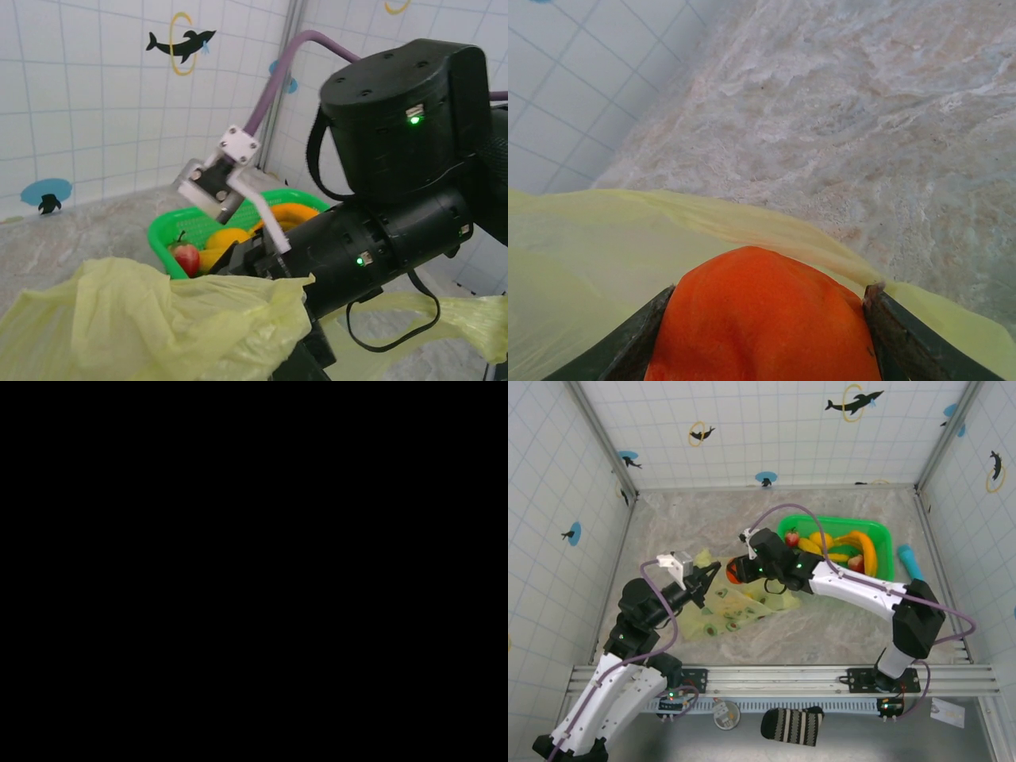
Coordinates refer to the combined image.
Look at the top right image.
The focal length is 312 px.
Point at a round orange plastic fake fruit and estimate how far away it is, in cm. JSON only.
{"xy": [762, 314], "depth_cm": 7.6}
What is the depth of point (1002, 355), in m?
0.211
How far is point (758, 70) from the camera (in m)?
0.431
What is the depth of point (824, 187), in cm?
32.2
